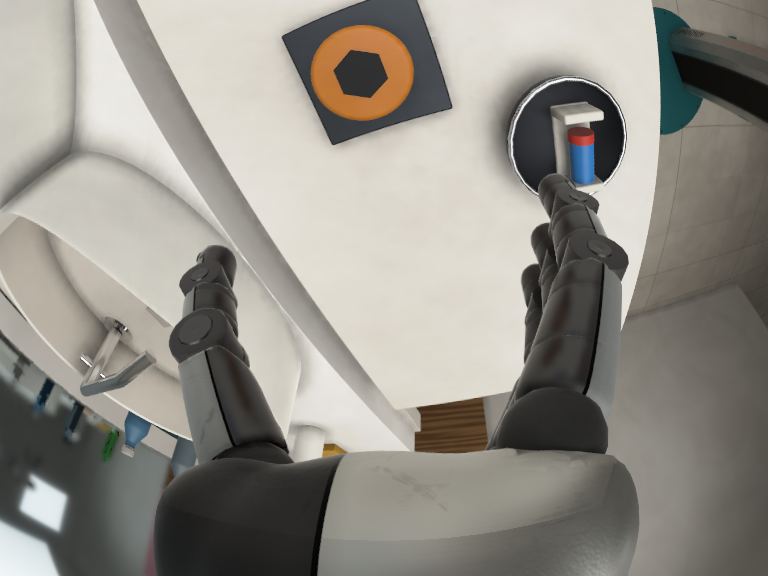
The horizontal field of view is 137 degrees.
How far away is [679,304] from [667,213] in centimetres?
86.1

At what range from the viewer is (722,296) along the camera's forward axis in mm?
1382

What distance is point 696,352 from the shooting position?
1283 millimetres

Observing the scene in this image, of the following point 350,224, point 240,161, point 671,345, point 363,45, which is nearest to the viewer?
point 363,45

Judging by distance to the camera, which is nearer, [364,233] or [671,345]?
[364,233]

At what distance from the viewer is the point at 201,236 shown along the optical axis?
1.038 feet

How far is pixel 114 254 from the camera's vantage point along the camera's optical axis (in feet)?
0.722

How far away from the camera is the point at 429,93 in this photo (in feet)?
0.742

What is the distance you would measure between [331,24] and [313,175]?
0.144 meters

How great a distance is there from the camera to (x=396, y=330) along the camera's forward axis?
1.479ft

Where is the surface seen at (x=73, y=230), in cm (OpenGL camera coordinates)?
(-28.4, 5.3, -19.3)

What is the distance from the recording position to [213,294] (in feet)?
0.340

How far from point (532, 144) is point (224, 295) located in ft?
0.826

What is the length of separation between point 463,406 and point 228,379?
5.841 feet

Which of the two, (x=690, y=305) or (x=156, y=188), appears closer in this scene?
(x=156, y=188)

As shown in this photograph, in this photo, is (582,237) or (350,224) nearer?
(582,237)

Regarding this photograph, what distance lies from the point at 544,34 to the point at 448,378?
0.512 m

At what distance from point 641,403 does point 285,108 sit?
1.997 m

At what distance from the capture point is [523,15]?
0.176 metres

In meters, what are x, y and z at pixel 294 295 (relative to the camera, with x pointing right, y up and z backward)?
(-0.133, -0.011, -0.467)

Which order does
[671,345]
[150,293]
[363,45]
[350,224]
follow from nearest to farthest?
1. [363,45]
2. [150,293]
3. [350,224]
4. [671,345]

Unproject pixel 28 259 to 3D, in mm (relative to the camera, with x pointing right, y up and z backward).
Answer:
(-574, 46, -287)

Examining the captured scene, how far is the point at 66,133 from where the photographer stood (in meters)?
0.217
